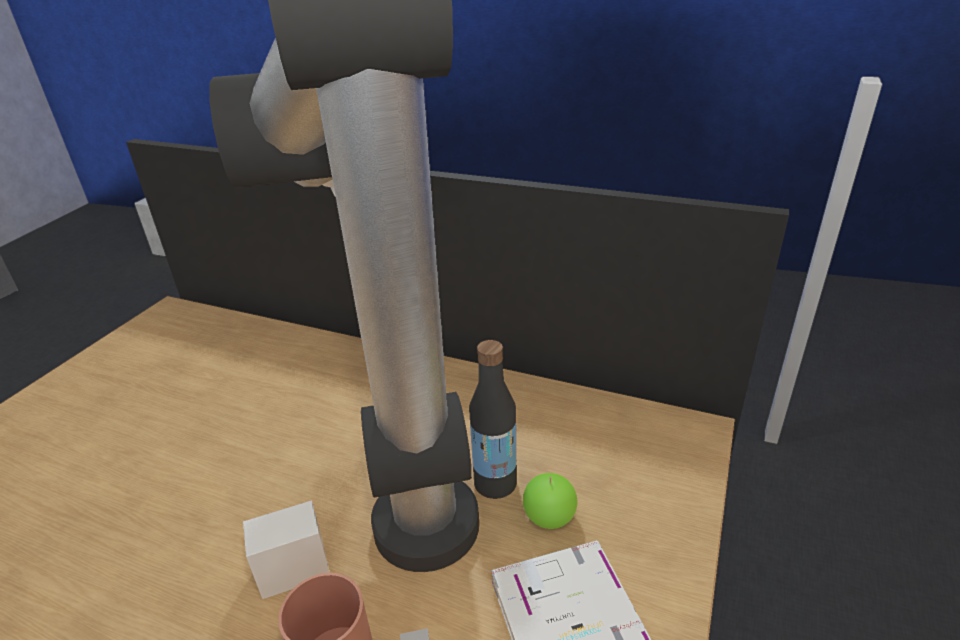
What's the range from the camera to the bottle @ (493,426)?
79.0 cm

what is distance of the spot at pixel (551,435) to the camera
96.0 cm

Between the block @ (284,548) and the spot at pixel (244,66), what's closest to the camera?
the block @ (284,548)

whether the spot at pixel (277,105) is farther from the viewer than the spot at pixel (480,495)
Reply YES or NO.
NO

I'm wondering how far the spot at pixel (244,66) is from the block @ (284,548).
310.1 cm

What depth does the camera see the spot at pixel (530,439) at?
95.4 cm

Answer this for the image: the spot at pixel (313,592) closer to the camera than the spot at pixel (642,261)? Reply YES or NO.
YES

